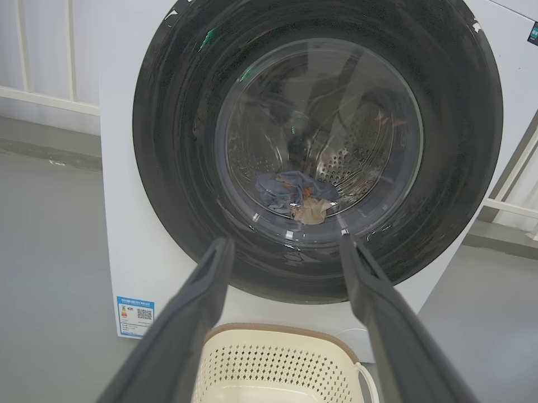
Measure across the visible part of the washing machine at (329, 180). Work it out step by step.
Actual size ~ 53.4 cm
Edges: (103, 180), (495, 180)
Size in pixels = 495 - 103 = 392 px
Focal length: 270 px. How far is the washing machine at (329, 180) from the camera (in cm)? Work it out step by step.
Distance = focal length * actual size / size in pixels = 270 * 53.4 / 392 = 36.8 cm
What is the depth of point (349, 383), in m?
0.460
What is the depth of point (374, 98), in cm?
37.1
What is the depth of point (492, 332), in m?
0.757
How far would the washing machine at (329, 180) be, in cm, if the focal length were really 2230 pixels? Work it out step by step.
Distance = focal length * actual size / size in pixels = 2230 * 53.4 / 392 = 303.8 cm
